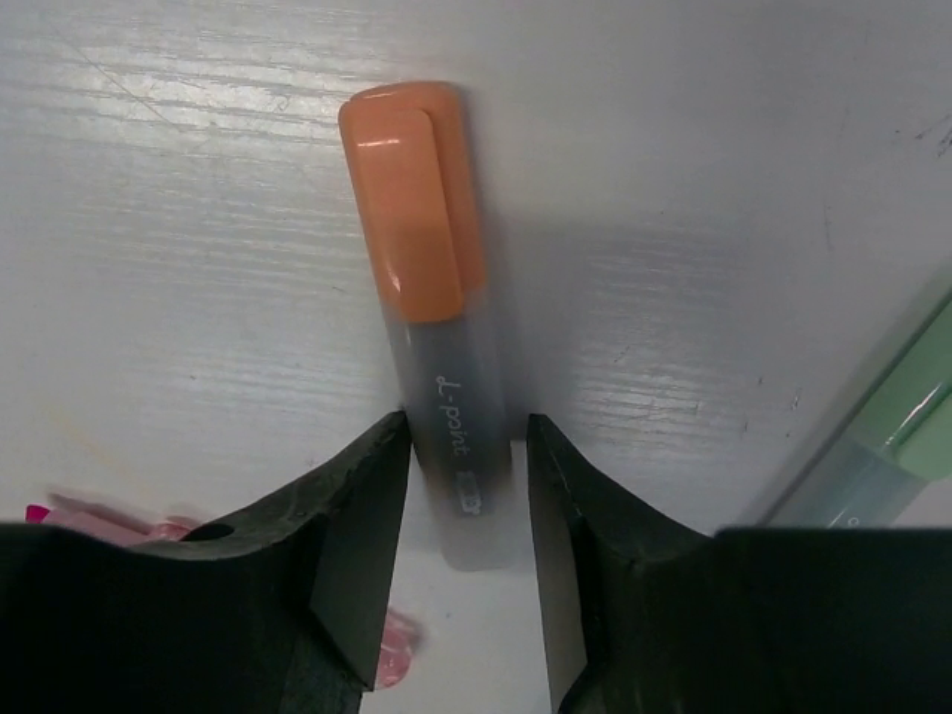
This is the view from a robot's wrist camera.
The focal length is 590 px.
Does a 1 cm opening suffice to grasp the orange highlighter across its width? (yes/no)
No

Give the 3D distance separating the orange highlighter at pixel (402, 130) and the green marker at pixel (894, 449). [cm]
Approx. 13.1 cm

If I'm looking through this camera, how far away is the orange highlighter? [cm]
Approx. 10.7 cm

